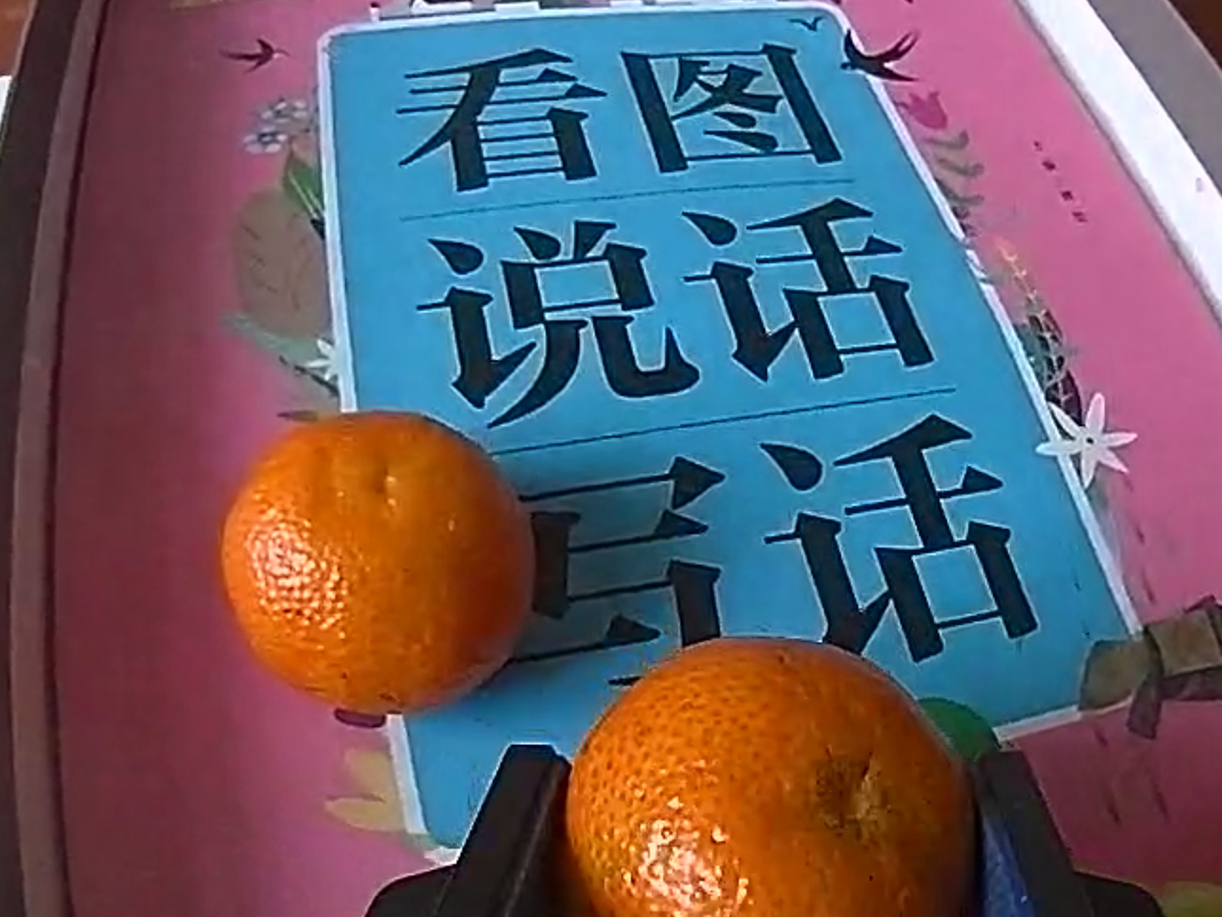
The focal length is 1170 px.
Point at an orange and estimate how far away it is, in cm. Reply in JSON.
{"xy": [764, 872], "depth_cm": 9.6}
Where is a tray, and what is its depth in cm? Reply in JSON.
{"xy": [533, 103], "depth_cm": 21.5}
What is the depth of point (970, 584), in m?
0.179
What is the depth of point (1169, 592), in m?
0.187
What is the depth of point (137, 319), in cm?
17.0
